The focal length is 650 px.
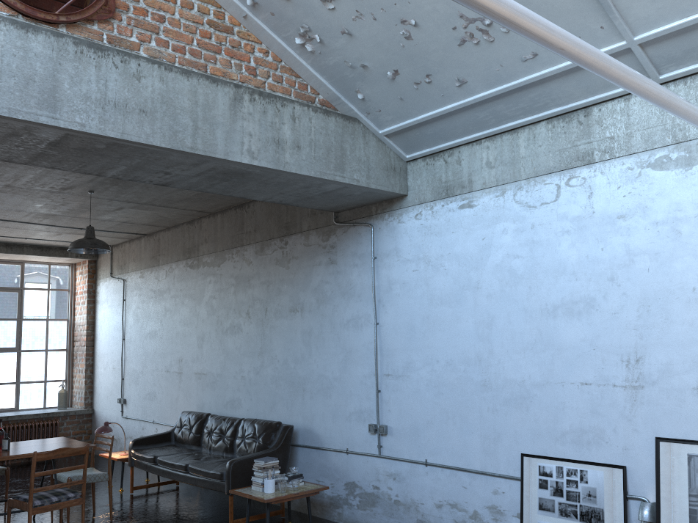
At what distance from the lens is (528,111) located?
5.52 meters

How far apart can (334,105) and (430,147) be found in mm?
1019

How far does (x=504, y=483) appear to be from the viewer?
18.3 ft

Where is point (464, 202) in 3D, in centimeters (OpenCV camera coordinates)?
(108, -55, 611)

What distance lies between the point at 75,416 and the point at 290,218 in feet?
22.8

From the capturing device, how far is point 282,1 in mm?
5254

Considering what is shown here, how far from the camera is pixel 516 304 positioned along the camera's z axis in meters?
5.62

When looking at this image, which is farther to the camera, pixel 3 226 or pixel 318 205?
pixel 3 226

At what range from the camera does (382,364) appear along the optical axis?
6.77 m

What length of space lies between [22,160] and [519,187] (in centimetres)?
409

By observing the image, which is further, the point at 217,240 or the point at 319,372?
the point at 217,240

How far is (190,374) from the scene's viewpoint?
9721 millimetres

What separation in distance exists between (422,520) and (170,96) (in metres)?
4.45

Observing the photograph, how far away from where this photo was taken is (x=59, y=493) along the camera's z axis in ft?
21.2

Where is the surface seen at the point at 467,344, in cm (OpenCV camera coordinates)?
(109, 76, 597)

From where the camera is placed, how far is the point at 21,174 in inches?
285

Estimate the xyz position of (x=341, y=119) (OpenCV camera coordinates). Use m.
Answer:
(-0.07, -1.34, 6.13)

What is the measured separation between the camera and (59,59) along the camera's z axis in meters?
4.41

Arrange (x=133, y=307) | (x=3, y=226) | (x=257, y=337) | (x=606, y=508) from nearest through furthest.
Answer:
1. (x=606, y=508)
2. (x=257, y=337)
3. (x=3, y=226)
4. (x=133, y=307)

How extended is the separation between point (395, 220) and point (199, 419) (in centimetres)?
411

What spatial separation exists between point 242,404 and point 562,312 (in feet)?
15.8

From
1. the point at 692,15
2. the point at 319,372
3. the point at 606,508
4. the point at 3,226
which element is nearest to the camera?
the point at 692,15
